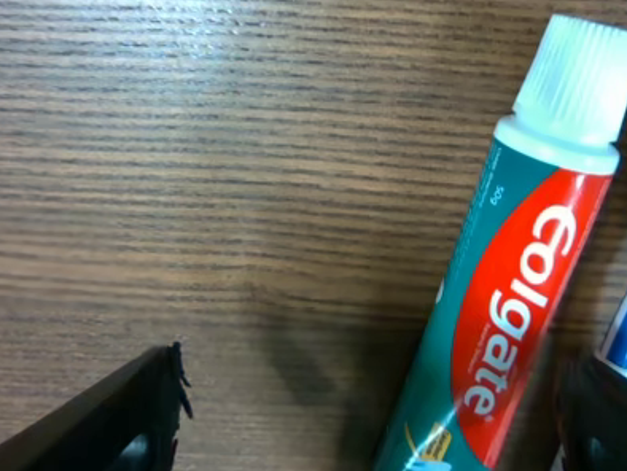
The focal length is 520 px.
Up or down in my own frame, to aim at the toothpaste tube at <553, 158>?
up
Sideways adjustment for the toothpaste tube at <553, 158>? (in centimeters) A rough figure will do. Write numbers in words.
right: three centimetres
